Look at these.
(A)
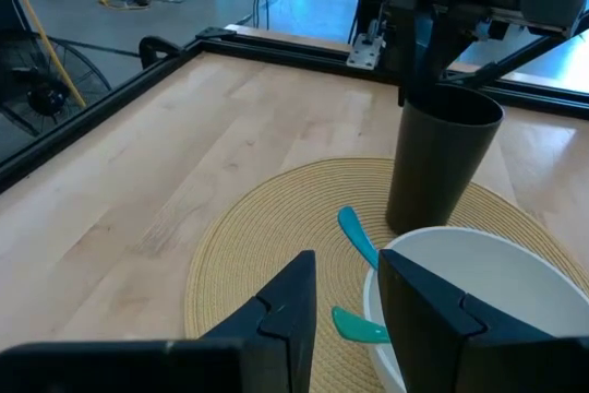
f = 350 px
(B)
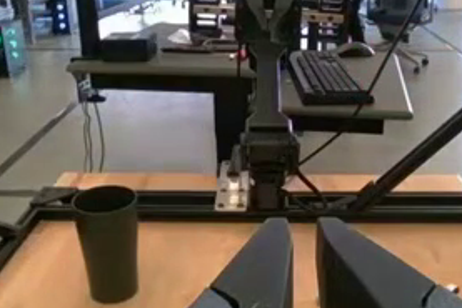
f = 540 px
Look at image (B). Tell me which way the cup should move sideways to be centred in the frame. right
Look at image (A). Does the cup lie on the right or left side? right
